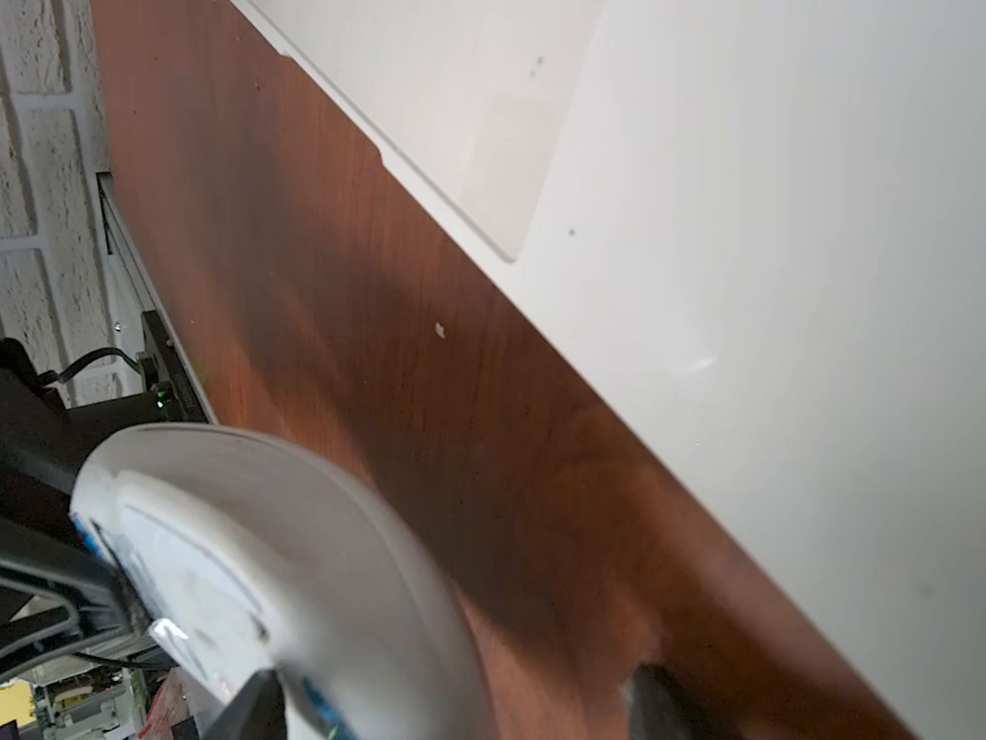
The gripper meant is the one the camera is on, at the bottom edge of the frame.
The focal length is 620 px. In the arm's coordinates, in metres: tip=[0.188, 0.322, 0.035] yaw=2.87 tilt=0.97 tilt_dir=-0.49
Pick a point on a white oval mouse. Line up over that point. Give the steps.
White oval mouse: at (337, 578)
Where the gripper would land: (468, 708)
Error right in the picture ≈ -0.016 m
Error up in the picture ≈ 0.019 m
Picture right, in the arm's axes = (cos(yaw), sin(yaw)) = (cos(2.87), sin(2.87)) = (-0.963, 0.268)
Picture up, in the arm's axes = (-sin(yaw), cos(yaw)) = (-0.268, -0.963)
Move = error right * picture right + error up * picture up = -0.016 * (-0.963, 0.268) + 0.019 * (-0.268, -0.963) = (0.010, -0.023) m
Goal = tip + move = (0.188, 0.322) + (0.010, -0.023) = (0.198, 0.299) m
Length of the move = sqrt(0.010^2 + (-0.023)^2) = 0.025 m
Lined up to begin with (within 0.02 m)? 0.025 >= 0.02, so no
